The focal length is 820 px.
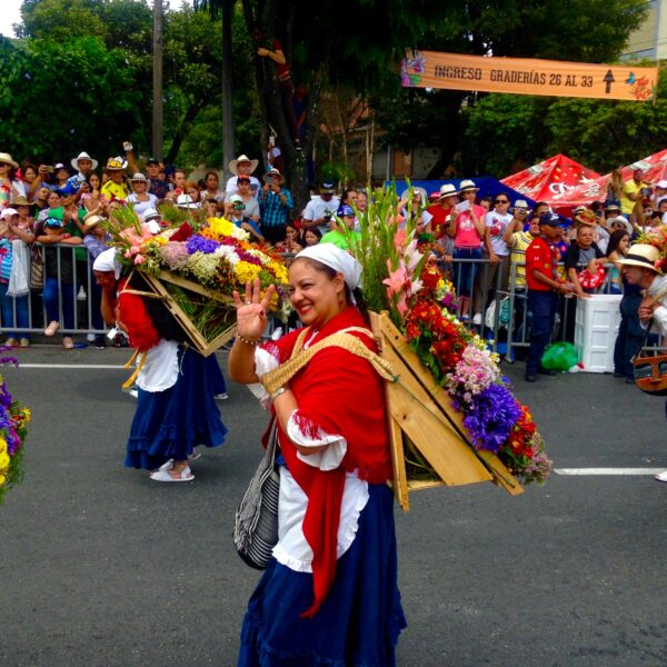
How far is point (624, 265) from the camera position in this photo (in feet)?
18.2

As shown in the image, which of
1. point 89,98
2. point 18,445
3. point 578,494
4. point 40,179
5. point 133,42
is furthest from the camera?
point 133,42

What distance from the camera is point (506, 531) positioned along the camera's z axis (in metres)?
5.04

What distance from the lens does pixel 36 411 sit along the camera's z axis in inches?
289

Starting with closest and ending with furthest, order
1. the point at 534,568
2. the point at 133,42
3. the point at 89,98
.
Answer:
the point at 534,568, the point at 89,98, the point at 133,42

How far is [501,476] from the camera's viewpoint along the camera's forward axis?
10.1 ft

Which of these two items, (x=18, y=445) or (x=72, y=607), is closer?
(x=18, y=445)

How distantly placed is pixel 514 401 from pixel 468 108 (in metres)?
28.1

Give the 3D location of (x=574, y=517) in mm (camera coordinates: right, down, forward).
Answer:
(1564, 1195, 5312)

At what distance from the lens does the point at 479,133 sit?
2819 centimetres

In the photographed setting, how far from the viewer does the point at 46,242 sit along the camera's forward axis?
10.0 metres

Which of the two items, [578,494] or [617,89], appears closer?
[578,494]

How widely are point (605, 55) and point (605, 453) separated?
82.5ft

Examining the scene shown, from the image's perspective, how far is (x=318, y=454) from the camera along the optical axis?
272cm

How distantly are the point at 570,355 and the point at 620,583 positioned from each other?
5559 mm

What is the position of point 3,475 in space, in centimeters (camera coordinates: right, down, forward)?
(-116, 50, 287)

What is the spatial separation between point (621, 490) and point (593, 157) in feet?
69.5

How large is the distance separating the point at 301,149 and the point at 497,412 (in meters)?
11.7

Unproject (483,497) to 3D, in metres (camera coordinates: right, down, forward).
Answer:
(1.02, 1.12, 5.59)

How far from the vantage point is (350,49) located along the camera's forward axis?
44.0 feet

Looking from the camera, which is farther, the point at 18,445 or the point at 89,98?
the point at 89,98

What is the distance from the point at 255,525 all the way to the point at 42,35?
1413 inches

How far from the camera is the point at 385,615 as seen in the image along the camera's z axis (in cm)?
295
